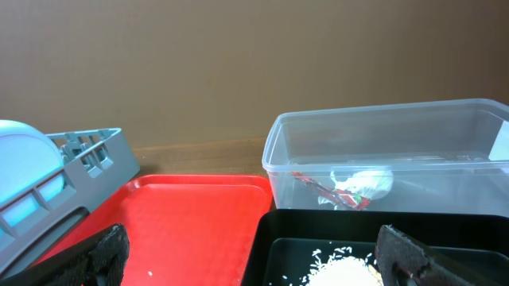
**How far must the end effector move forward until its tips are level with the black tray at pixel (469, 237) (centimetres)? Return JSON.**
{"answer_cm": 13.8}

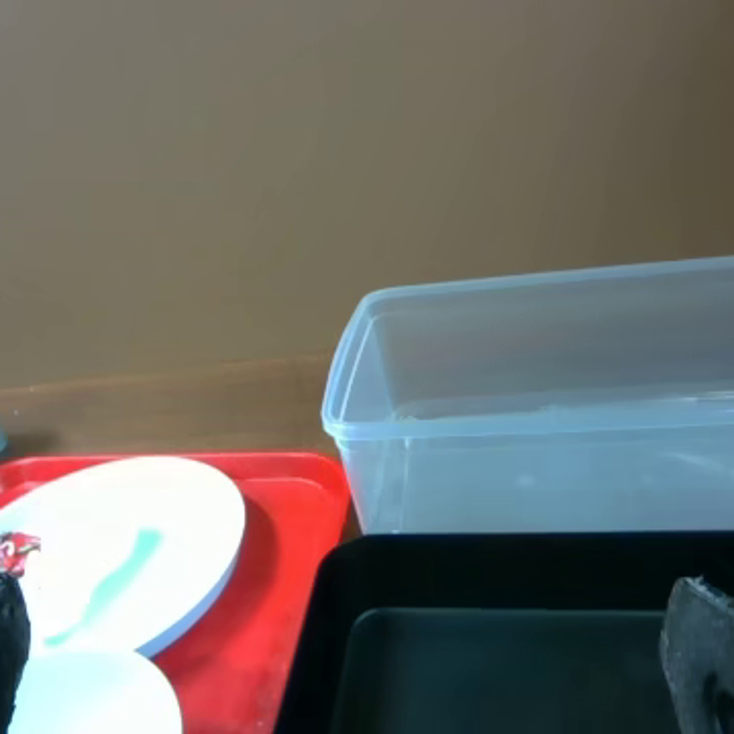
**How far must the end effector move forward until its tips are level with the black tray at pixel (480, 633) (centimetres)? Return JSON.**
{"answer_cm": 16.2}

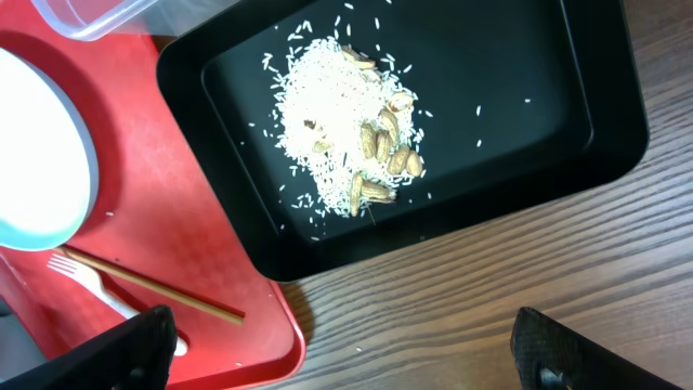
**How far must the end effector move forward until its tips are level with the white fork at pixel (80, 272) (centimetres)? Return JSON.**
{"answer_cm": 21.0}

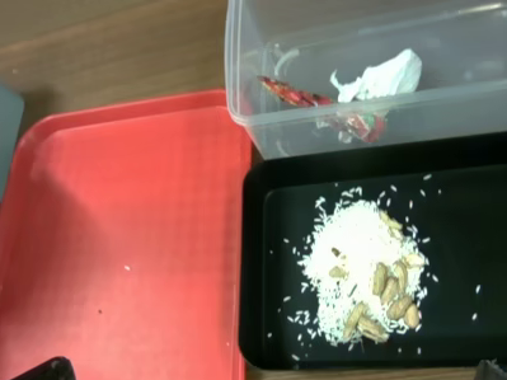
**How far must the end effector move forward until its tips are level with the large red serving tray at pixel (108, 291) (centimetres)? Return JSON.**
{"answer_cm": 27.8}

